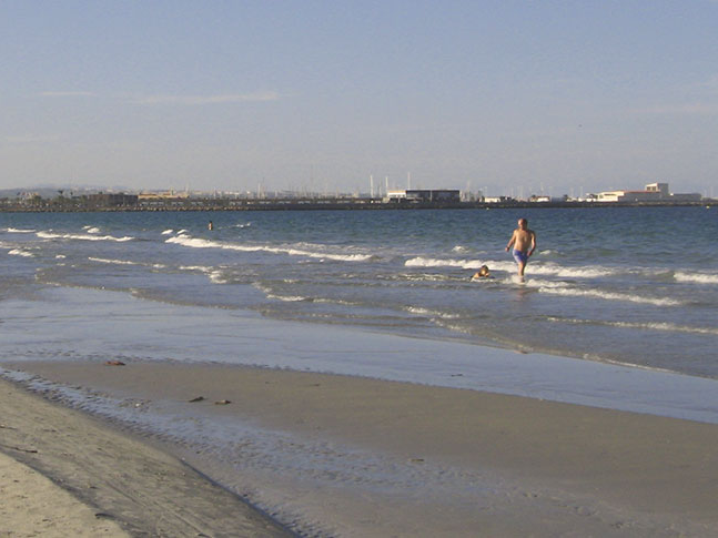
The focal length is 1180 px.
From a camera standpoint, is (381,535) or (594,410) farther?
(594,410)

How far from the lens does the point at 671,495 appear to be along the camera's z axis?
21.6 ft

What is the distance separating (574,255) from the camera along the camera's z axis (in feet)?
124

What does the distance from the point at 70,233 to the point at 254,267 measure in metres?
48.0

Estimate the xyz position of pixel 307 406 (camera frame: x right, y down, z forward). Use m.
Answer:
(-0.40, 1.08, 9.27)

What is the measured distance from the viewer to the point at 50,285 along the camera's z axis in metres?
23.4

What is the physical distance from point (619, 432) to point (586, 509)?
2.27 meters

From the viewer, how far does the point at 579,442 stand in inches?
315

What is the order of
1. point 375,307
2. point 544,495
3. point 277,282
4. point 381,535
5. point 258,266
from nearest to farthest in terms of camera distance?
point 381,535
point 544,495
point 375,307
point 277,282
point 258,266

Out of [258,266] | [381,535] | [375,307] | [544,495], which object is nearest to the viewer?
[381,535]

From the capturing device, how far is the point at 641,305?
19.0m

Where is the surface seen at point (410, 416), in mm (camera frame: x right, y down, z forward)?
(367, 1094, 8896)

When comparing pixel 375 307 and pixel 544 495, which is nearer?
pixel 544 495

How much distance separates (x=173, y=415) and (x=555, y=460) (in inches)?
113

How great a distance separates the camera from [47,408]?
839 cm

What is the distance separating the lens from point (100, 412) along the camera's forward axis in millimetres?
8796

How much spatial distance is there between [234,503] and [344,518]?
1.79 feet

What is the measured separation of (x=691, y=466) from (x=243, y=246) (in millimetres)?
39394

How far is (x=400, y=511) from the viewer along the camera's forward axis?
5968 millimetres

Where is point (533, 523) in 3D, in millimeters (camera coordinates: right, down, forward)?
(827, 1227, 5884)

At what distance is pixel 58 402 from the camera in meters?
9.16

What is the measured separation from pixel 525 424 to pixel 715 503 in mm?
2311
